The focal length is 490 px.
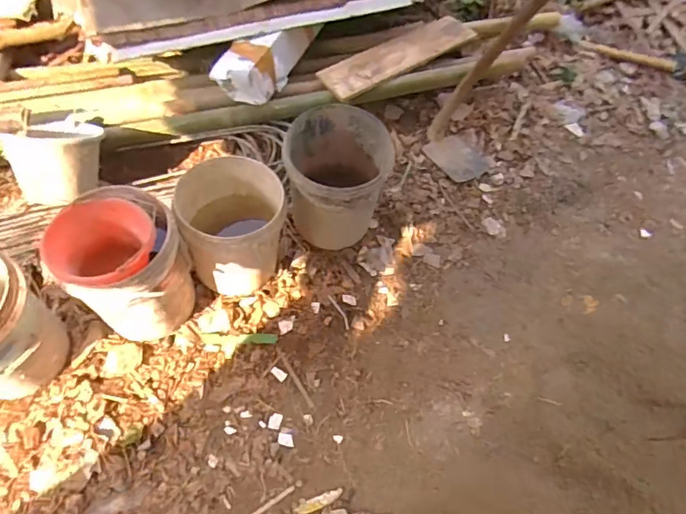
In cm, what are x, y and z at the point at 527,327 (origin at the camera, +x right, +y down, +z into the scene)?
(56.8, 21.7, 150.4)

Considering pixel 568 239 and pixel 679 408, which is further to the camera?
pixel 568 239

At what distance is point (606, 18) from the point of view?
213.7cm

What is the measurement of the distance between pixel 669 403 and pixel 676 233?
0.674 metres

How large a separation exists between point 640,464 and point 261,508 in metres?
0.935

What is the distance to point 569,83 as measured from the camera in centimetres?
197.8

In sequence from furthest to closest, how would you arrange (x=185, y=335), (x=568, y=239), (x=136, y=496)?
(x=568, y=239) → (x=185, y=335) → (x=136, y=496)

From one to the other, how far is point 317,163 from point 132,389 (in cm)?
87.9

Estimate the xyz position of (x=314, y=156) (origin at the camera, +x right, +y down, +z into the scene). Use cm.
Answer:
(-9.2, -32.3, 157.0)

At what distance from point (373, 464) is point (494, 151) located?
47.22 inches

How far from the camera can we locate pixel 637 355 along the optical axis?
1398 mm

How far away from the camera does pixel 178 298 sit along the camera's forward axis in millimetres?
1344

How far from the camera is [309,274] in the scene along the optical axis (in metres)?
1.546

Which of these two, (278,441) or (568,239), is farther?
(568,239)

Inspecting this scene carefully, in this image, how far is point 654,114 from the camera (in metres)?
1.905

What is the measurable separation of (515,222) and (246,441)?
1119 millimetres

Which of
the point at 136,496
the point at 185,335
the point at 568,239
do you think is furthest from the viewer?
the point at 568,239

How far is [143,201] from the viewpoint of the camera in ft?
4.239

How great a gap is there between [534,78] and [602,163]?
46.2 centimetres

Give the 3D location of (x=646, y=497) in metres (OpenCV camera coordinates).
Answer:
(0.695, 0.553, 1.127)

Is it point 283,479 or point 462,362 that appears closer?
point 283,479

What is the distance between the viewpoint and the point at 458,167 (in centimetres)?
176.5

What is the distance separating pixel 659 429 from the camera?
1.259 m
